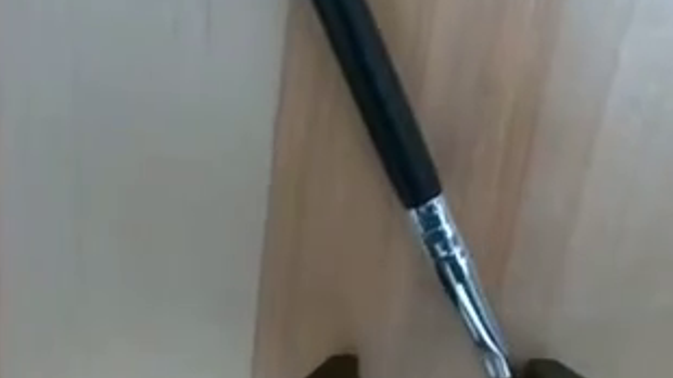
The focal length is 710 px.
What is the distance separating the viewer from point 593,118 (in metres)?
0.09

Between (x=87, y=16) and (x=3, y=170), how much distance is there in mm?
22

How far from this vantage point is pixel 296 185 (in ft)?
0.29

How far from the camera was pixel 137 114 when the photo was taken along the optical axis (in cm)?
8.6

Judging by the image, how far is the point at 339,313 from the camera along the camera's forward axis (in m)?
0.09

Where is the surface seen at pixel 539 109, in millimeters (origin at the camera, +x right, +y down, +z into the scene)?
(25, -9, 85)

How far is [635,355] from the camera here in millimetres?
94

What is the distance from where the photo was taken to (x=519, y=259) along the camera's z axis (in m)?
0.09

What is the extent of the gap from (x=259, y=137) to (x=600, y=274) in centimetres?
4.7

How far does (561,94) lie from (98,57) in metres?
0.05

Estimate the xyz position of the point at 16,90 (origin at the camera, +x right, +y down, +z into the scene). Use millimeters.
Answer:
(-37, -11, 86)

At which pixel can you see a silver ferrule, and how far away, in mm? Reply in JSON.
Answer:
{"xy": [459, 276], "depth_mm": 89}

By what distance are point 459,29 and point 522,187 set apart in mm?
21

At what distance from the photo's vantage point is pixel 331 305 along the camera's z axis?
0.302ft

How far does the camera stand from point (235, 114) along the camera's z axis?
85 mm
